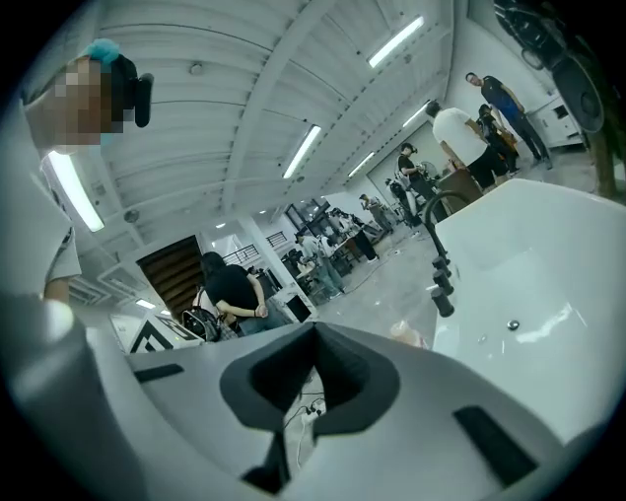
(1) How far back from the lens is the spot at pixel x=349, y=190? (Unit: m) Answer in a sentence.
Solution: The distance from the camera to the spot at pixel x=349, y=190 is 4.66 m.
(2) How far are the spot at pixel x=320, y=204 and the spot at pixel x=349, y=190 from each other? (Unit: m) Answer in a sentence.
Solution: From the spot at pixel x=320, y=204 to the spot at pixel x=349, y=190 it is 1.26 m.
(3) What's the range from the camera to the spot at pixel x=385, y=259? (Unit: m) Answer in a sentence.
Solution: Seen from the camera, the spot at pixel x=385, y=259 lies at a depth of 3.01 m.
(4) the depth at the spot at pixel x=379, y=150? (Unit: m) Answer in a sentence.
Solution: The distance from the camera to the spot at pixel x=379, y=150 comes out to 4.30 m.
(5) what depth is the spot at pixel x=215, y=158 at
(Unit: m) Answer in a sentence.
Solution: Measured from the camera, the spot at pixel x=215, y=158 is 1.84 m away.
(6) The spot at pixel x=320, y=204: how much farther than the spot at pixel x=325, y=155? (Unit: m) Answer in a sentence.
Solution: The range offset of the spot at pixel x=320, y=204 beyond the spot at pixel x=325, y=155 is 0.67 m.
(7) I want to know how far the spot at pixel x=220, y=146 is from the camera. (Unit: m) Answer in a sentence.
Solution: The spot at pixel x=220, y=146 appears at a camera distance of 1.73 m.
(8) What's the straight distance from the spot at pixel x=379, y=150 over to the spot at pixel x=215, y=158? (Unit: m) Answer in a sentence.
Solution: Taking depth into account, the spot at pixel x=379, y=150 and the spot at pixel x=215, y=158 are 4.94 m apart.
